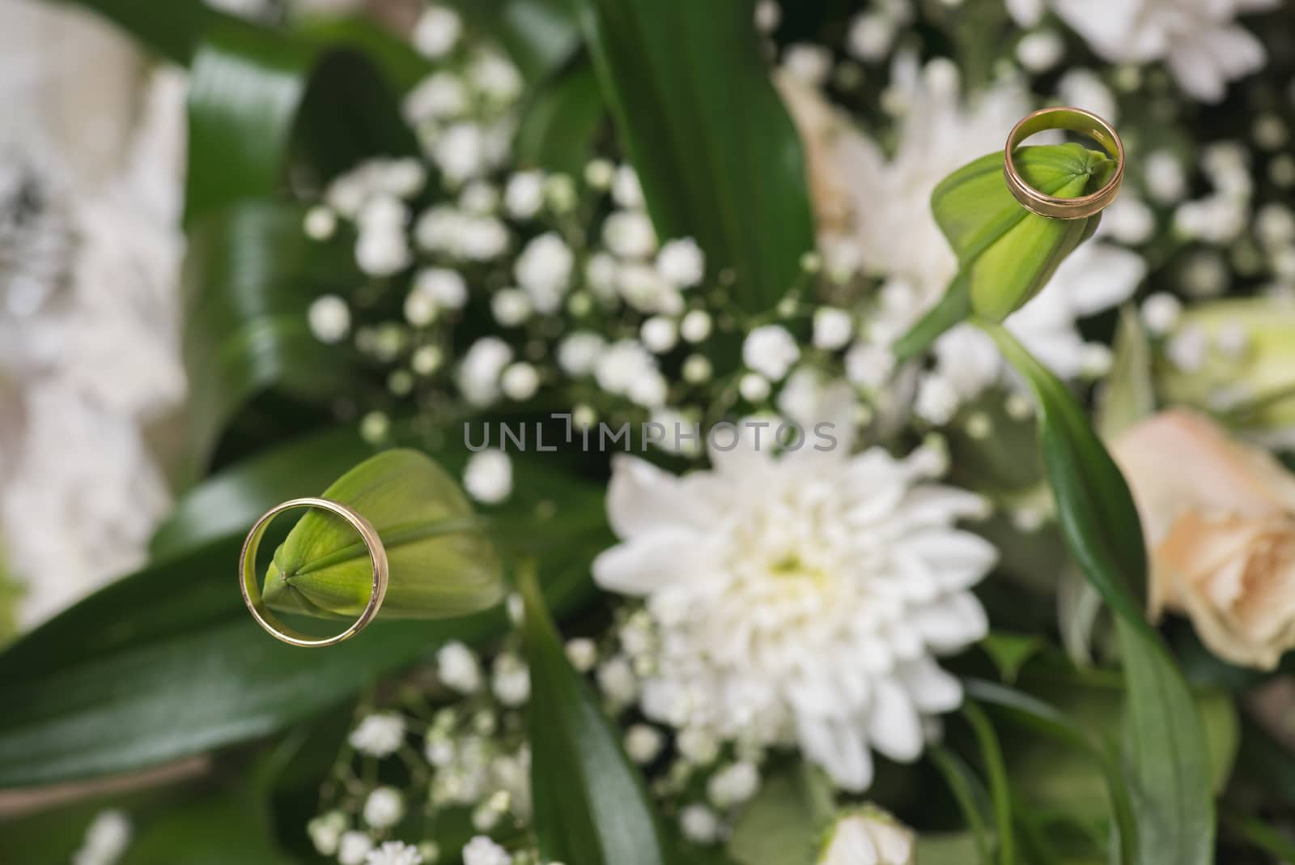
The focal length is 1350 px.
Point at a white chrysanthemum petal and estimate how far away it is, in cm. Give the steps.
Position in the image: (893, 722)
Edge pixels: (884, 679), (904, 761)
Apparent size = √((904 − 884)² + (761 − 679)²) = 84 px
True size ≈ 1.5 cm
Distance from the camera = focal length × true size / apparent size = 1350 × 1.5 / 84 = 24.1 cm
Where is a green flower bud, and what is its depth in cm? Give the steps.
Position in the image: (408, 538)
Edge pixels: (271, 564), (486, 535)
Apparent size = √((486 − 271)² + (564 − 535)²) = 217 px
True size ≈ 3.0 cm
Distance from the camera = focal length × true size / apparent size = 1350 × 3.0 / 217 = 18.7 cm
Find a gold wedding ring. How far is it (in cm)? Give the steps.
Position in the image: (256, 587)
Edge pixels: (244, 596), (385, 549)
Apparent size = √((385 − 244)² + (596 − 549)²) = 149 px
True size ≈ 1.8 cm
Distance from the camera = focal length × true size / apparent size = 1350 × 1.8 / 149 = 16.3 cm
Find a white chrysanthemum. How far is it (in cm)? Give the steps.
Position in the image: (800, 597)
Edge pixels: (613, 527), (982, 636)
Apparent size = √((982 − 613)² + (636 − 527)²) = 385 px
True size ≈ 6.7 cm
Distance from the camera = focal length × true size / apparent size = 1350 × 6.7 / 385 = 23.5 cm
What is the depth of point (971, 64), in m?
0.300
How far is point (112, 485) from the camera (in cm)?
32.5
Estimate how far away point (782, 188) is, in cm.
25.4
